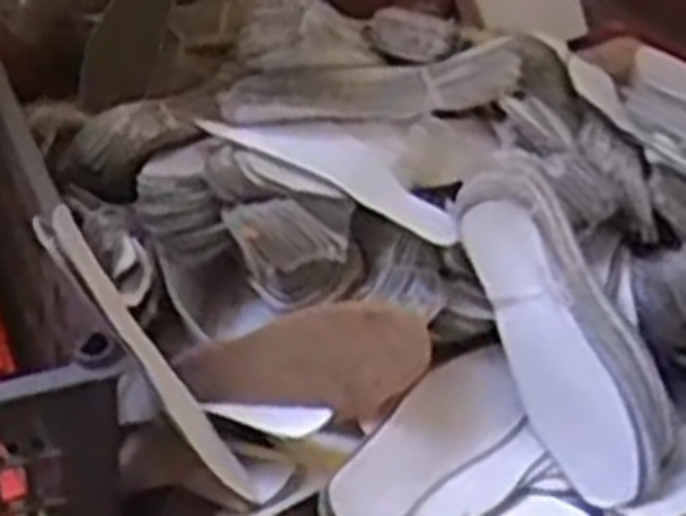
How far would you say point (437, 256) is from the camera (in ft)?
3.162

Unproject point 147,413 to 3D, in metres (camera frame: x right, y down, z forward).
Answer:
(-0.133, 0.106, 0.855)

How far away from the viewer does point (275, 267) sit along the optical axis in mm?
922

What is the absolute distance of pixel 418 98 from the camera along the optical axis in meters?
0.997

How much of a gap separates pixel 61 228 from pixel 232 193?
20.6cm

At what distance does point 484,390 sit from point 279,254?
17.8 centimetres

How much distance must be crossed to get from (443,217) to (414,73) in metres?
0.145

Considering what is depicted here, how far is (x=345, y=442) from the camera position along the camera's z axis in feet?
2.905

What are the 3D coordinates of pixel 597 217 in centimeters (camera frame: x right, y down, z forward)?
(18.2, -2.9, 94.3)

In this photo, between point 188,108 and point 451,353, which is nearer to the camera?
point 451,353

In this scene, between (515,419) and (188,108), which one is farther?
(188,108)

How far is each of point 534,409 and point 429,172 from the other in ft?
0.658

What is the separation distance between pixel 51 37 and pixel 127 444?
1.853ft

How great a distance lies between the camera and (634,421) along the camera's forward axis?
87.6 centimetres

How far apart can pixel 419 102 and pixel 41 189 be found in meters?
0.297

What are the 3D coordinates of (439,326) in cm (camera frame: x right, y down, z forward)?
(7.0, 5.0, 94.2)

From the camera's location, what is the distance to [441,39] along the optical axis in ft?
3.480

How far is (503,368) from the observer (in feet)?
3.055

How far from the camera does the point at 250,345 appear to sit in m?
0.896

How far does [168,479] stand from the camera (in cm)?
87.7
